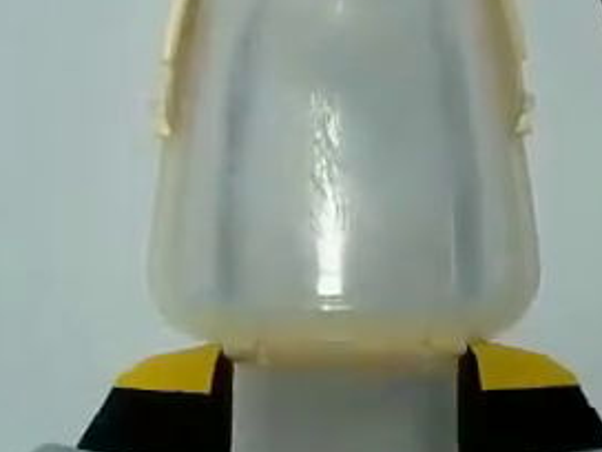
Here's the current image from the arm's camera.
Estimate how far from the lens the point at (142,189) is. A rough figure will do. Tell me briefly. Approximately 21 cm.
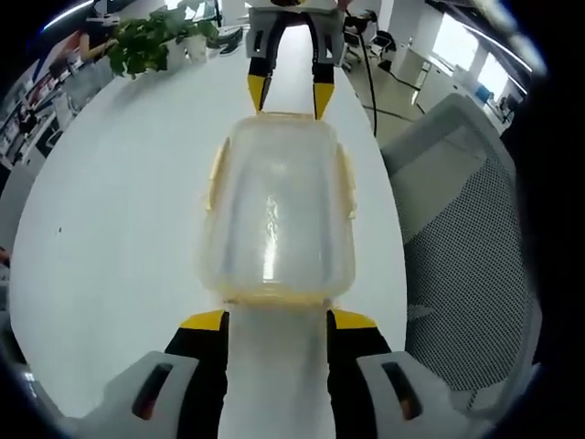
Estimate how far from the lens the point at (143,128) is. A rough figure will do. Tell me briefly. Approximately 28 cm.
